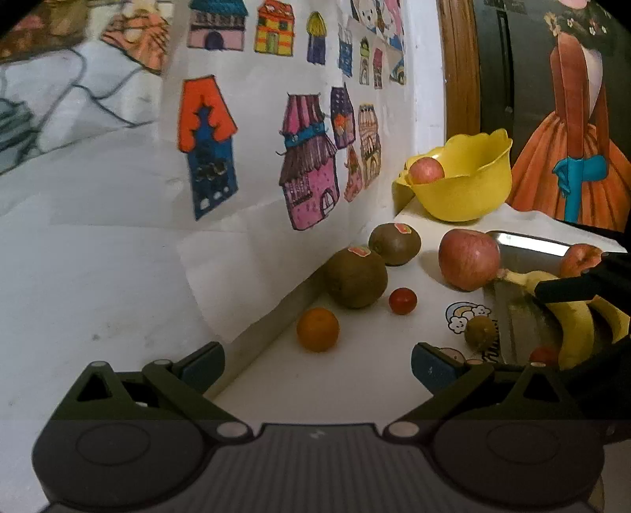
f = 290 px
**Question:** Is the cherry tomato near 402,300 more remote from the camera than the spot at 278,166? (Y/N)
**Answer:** Y.

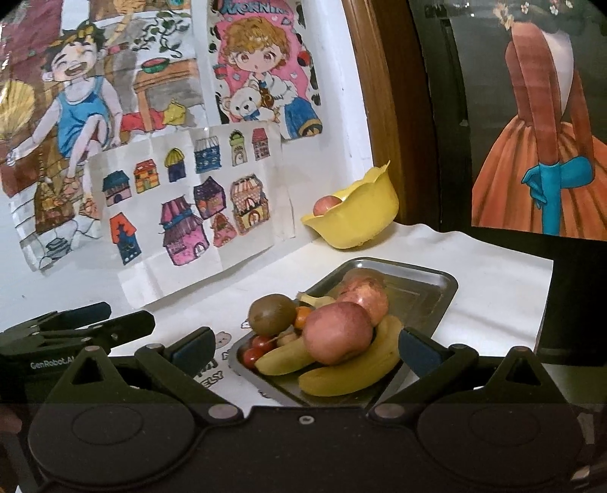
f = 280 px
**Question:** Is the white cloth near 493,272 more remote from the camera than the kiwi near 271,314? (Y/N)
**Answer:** Y.

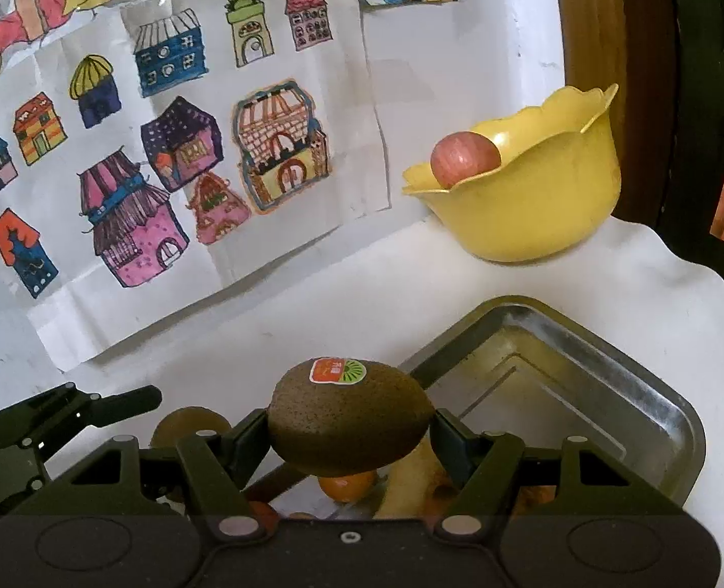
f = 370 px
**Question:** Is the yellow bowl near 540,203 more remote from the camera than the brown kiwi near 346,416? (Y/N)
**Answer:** Y.

